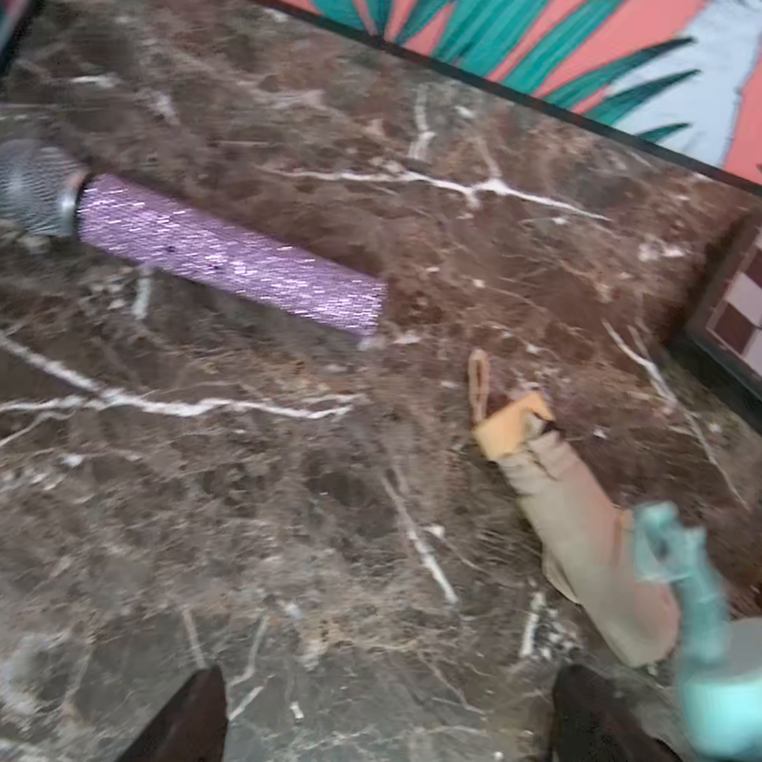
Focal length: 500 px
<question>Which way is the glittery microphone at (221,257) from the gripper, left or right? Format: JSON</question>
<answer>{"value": "left"}</answer>
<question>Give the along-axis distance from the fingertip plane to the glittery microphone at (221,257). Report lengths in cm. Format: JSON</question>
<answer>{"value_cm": 24.6}</answer>
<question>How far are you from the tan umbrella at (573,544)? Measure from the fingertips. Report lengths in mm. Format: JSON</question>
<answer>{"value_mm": 236}</answer>
